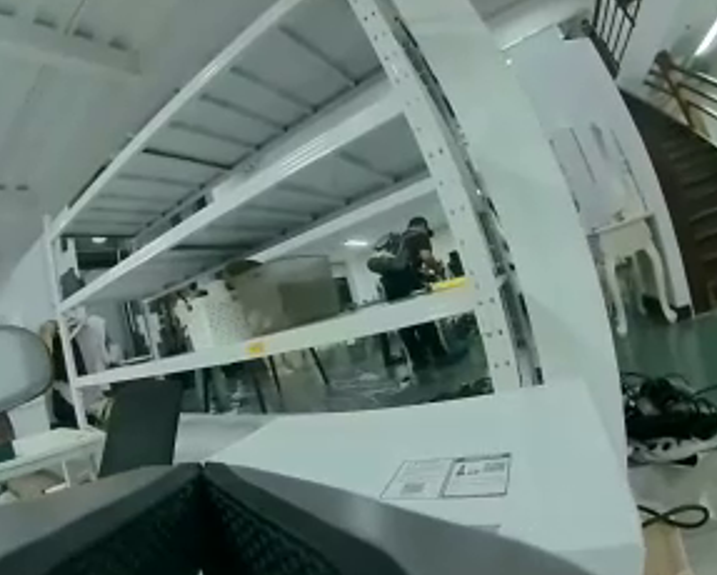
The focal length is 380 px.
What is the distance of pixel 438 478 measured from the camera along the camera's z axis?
295mm

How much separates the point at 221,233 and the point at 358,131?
699 mm

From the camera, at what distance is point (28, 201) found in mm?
2526

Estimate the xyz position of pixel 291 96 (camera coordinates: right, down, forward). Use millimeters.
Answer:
(-214, -713, 1312)

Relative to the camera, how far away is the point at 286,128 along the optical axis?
1539 millimetres

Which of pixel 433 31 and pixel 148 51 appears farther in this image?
pixel 148 51

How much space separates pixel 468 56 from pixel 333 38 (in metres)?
0.419

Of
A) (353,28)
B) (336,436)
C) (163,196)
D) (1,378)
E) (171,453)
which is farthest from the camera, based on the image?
(163,196)

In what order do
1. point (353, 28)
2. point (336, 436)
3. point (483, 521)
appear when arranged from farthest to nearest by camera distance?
point (353, 28) → point (336, 436) → point (483, 521)

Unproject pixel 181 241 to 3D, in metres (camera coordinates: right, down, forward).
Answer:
(-0.566, -0.155, 1.126)

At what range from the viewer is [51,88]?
5.408 feet

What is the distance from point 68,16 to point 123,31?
339mm

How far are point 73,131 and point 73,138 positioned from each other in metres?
0.112

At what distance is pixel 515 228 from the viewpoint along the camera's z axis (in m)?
1.122

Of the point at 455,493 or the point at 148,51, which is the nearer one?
the point at 455,493

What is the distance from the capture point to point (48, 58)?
1.282 m

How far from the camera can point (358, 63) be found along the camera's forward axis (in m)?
1.281

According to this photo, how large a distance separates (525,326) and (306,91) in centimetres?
108.6

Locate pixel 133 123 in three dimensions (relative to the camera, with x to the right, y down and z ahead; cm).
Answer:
(-143.7, -113.9, 209.3)

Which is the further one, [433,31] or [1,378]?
[433,31]

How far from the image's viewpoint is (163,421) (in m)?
0.877

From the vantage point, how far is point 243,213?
1.184 metres

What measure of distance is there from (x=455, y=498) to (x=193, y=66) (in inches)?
93.57
